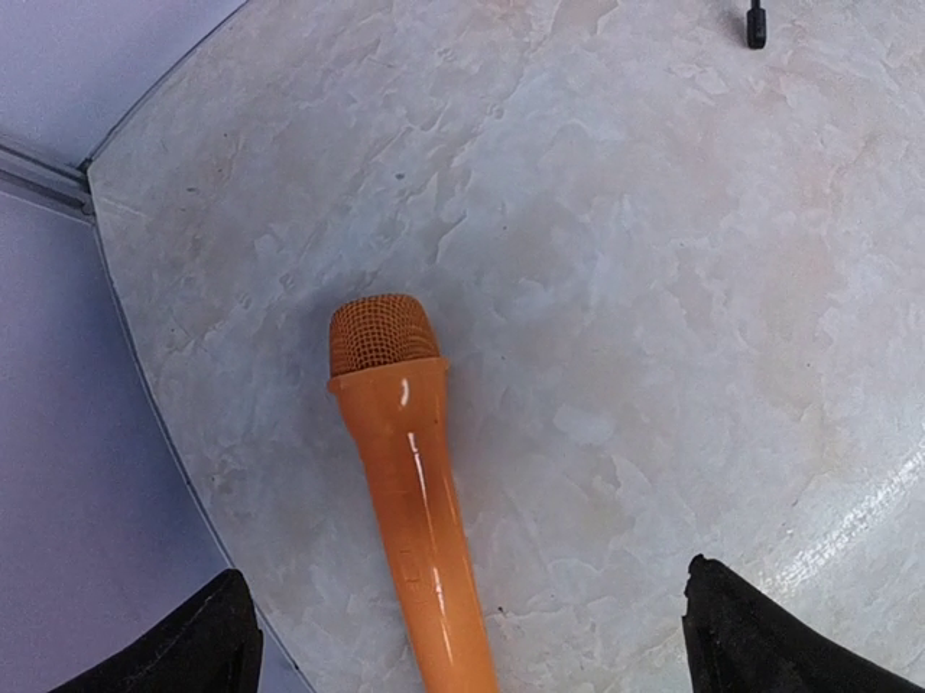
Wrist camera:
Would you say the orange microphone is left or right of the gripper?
Left
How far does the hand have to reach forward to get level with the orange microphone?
9.7 cm
